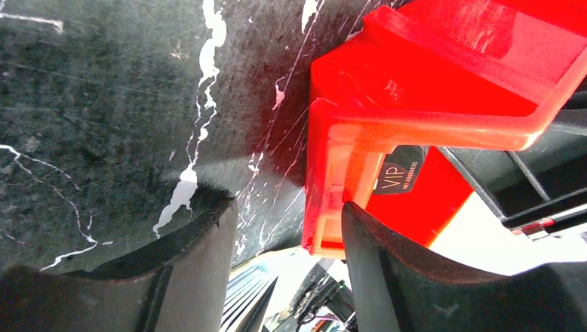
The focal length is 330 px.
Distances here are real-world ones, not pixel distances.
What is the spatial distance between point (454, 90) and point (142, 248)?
4.23 inches

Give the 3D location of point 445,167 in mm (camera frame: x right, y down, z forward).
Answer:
(91, 1, 195)

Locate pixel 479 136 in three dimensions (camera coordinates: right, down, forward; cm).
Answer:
(5.6, -0.9, 9.8)

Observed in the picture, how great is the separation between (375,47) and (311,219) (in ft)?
0.26

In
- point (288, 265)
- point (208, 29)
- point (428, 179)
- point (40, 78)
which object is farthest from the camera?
point (288, 265)

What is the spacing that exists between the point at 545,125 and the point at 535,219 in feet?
0.29

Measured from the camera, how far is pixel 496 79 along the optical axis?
109mm

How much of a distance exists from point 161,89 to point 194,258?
0.05 m

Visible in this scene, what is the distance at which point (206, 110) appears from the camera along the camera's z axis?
0.10m

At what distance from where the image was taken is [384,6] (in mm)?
141

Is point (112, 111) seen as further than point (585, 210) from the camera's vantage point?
No

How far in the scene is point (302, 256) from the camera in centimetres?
26.9

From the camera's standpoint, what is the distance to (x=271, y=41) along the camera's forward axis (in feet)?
0.35

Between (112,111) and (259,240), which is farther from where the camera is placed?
(259,240)

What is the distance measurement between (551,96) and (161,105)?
11.9 cm

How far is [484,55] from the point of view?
0.12 metres

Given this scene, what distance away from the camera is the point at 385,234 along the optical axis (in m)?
0.10

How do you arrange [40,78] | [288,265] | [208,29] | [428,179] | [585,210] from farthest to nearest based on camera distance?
1. [288,265]
2. [428,179]
3. [585,210]
4. [208,29]
5. [40,78]

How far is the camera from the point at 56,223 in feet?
0.29

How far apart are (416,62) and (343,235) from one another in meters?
0.08

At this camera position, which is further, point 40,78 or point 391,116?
point 391,116

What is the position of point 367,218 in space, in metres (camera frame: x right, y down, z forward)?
(0.026, 0.018, 0.114)

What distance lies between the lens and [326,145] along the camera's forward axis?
111mm
